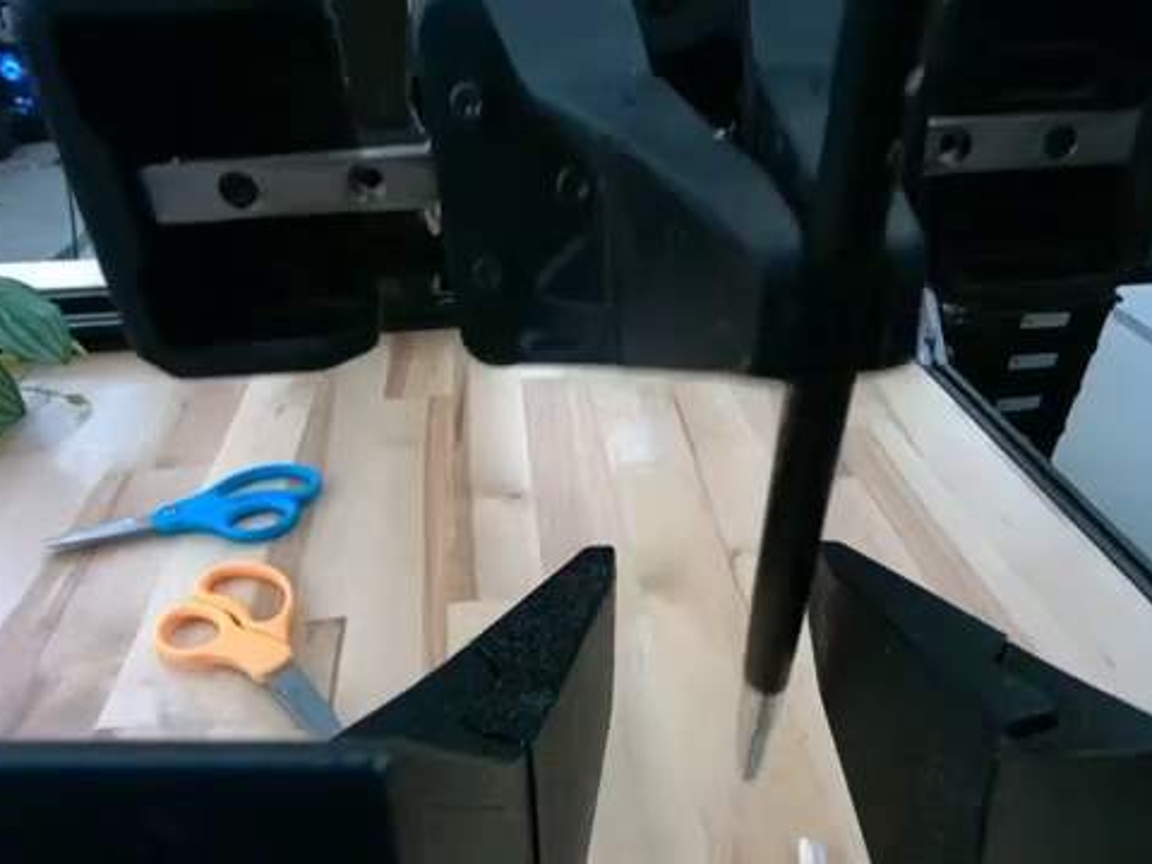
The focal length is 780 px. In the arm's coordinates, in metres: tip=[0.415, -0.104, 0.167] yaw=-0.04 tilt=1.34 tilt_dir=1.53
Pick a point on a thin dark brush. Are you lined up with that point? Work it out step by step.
Thin dark brush: at (812, 394)
Where the gripper would land if lowered vertically: (714, 574)
Gap right in the picture ≈ 0.005 m
Gap up in the picture ≈ -0.021 m, ignoring height (the point only appears above the landing spot because of the viewpoint)
Picture right, in the arm's axes = (cos(yaw), sin(yaw)) = (cos(-0.04), sin(-0.04)) = (0.999, -0.040)
Picture up, in the arm's axes = (-sin(yaw), cos(yaw)) = (0.040, 0.999)
Move = gap right × picture right + gap up × picture up = 0.005 × (0.999, -0.040) + (-0.021) × (0.040, 0.999) = (0.004, -0.021) m
Goal = tip + move = (0.415, -0.104) + (0.004, -0.021) = (0.419, -0.125) m
Length of the move = √(0.004² + (-0.021)²) = 0.021 m
Lined up (within 0.02 m)? 0.021 ≥ 0.02, so no
